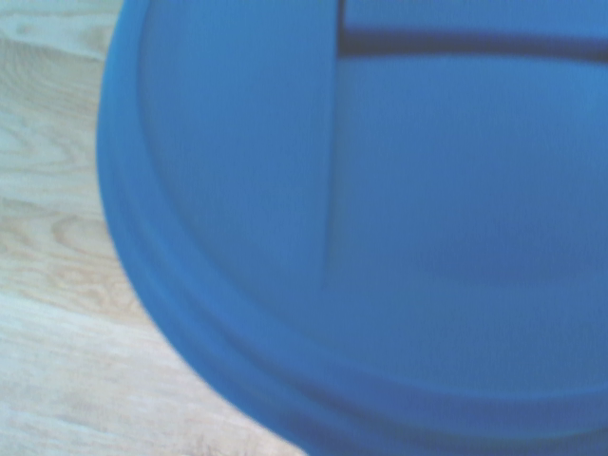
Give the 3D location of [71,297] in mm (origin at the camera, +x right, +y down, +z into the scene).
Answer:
(-112, 33, 280)

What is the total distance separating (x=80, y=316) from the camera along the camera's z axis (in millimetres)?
277

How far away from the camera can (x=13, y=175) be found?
310 millimetres

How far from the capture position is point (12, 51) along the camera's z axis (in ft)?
1.119

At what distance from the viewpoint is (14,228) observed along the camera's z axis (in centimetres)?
29.7

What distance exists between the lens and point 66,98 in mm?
328

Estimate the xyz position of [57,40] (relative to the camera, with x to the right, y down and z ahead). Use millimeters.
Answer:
(-145, -111, 342)

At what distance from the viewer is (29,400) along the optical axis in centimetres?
26.3

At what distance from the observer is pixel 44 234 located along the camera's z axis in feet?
0.971

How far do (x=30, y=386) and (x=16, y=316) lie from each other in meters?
0.035

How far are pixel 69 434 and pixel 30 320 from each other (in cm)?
5.7

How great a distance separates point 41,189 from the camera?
30.6 centimetres

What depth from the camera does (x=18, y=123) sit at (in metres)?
0.323

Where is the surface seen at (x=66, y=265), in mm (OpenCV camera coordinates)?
(-117, 18, 287)
